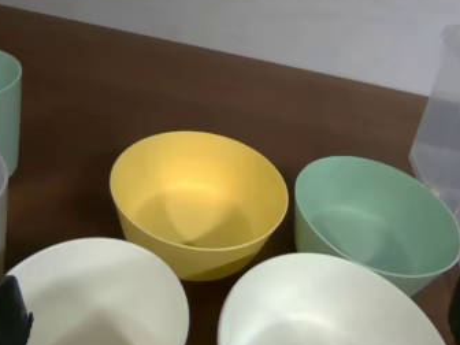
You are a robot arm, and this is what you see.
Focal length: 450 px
If the photo were rotated 180 degrees, which side would the white bowl at pixel 319,325 end up on, right or left?
left

Pushing the white bowl at pixel 319,325 from its left side in the image, would it travel toward the edge or the middle of the photo?
the edge

